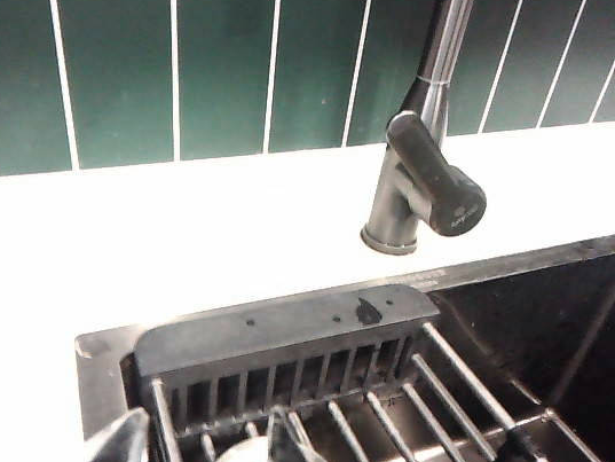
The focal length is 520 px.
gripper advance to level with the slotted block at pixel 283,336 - 19cm
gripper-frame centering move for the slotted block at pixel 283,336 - 2cm right, 15cm down
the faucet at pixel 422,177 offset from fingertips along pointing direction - 26cm
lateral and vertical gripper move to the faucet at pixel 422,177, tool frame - 12cm right, 6cm down
